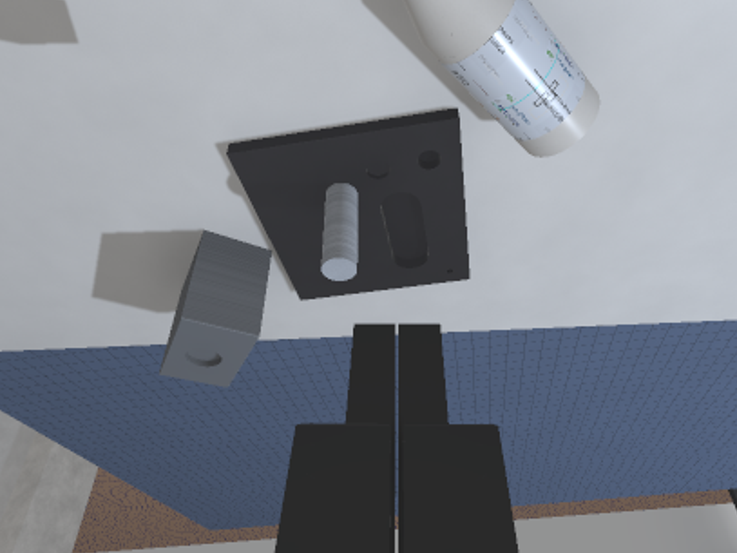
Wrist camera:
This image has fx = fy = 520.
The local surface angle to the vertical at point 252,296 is 0 degrees.
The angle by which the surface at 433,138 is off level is 0 degrees.
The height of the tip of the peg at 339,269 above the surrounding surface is 2.3 inches.
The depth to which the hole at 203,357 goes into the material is 0.2 inches.
